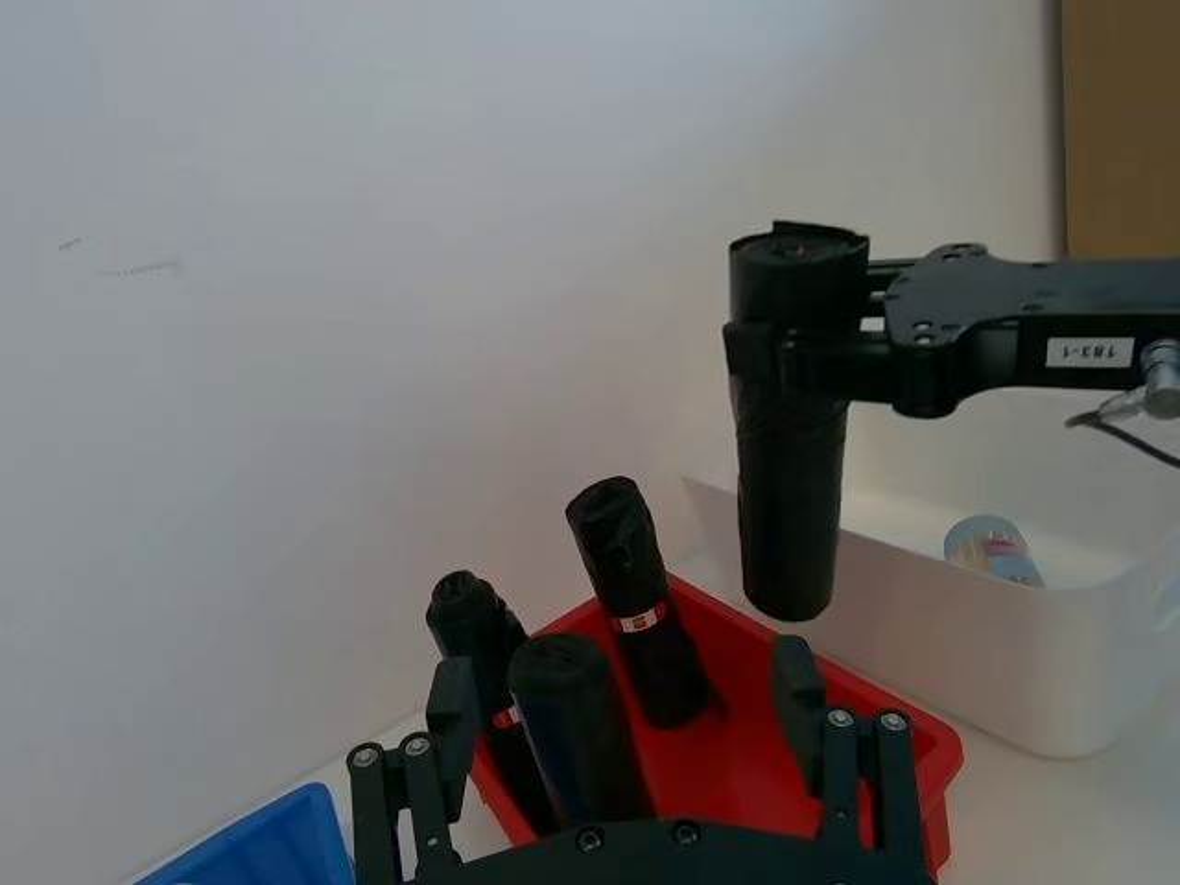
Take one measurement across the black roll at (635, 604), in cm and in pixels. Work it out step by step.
Physical size ≈ 3.7 cm
Edges: (607, 615), (667, 592)
Size in the image = sqrt((667 - 607)^2 + (615 - 592)^2) = 64 px
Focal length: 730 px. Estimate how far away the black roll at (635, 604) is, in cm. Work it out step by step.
Depth = focal length * physical size / size in the image = 730 * 3.7 / 64 = 42.2 cm
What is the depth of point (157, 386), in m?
0.43
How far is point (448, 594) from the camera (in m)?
0.36
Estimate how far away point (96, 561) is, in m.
0.43
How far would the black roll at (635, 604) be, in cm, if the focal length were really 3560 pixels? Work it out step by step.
Depth = focal length * physical size / size in the image = 3560 * 3.7 / 64 = 205.8 cm
